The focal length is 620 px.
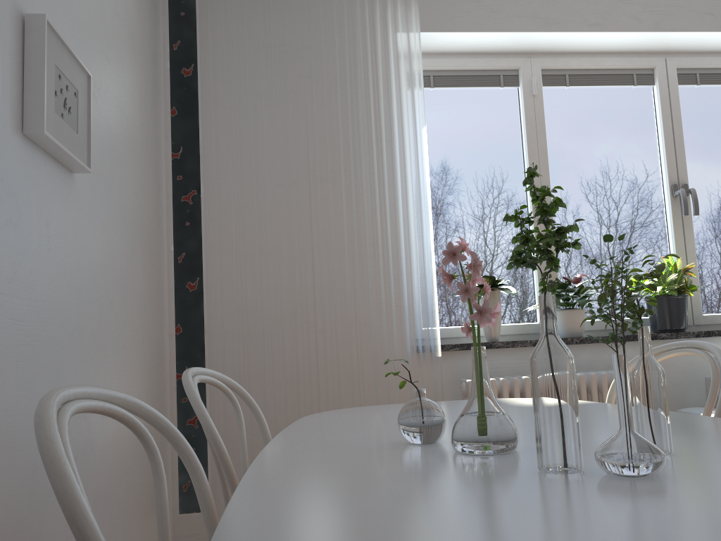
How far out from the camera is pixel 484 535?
571 millimetres

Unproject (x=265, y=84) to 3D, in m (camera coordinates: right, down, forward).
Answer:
(-0.43, -0.90, 2.84)

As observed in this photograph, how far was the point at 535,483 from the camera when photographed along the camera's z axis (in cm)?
76

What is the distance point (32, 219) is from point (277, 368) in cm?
147

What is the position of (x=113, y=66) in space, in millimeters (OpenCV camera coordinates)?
(-817, -711, 2067)

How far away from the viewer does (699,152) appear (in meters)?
3.38

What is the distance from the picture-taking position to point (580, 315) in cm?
297

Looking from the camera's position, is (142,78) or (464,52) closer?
(142,78)

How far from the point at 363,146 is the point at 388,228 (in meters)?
0.40

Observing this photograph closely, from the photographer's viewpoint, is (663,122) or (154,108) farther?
(663,122)

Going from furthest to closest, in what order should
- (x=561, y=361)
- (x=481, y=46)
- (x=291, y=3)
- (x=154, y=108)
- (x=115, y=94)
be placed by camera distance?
(x=481, y=46)
(x=291, y=3)
(x=154, y=108)
(x=115, y=94)
(x=561, y=361)

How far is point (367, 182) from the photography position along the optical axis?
284 cm

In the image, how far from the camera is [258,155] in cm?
280

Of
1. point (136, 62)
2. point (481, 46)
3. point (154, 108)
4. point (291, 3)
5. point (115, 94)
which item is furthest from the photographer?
point (481, 46)

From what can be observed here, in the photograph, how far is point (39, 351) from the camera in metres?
1.39

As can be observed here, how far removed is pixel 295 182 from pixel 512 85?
1342 millimetres

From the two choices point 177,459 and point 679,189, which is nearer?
point 177,459

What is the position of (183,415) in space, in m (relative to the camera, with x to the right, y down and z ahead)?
(-0.78, 0.59, 2.75)

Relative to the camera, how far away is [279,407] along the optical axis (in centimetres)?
270

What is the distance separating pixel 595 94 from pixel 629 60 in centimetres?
26

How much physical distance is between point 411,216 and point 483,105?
867 mm

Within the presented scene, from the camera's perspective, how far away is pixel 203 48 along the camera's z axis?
9.27 feet

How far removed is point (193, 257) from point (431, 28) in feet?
5.21
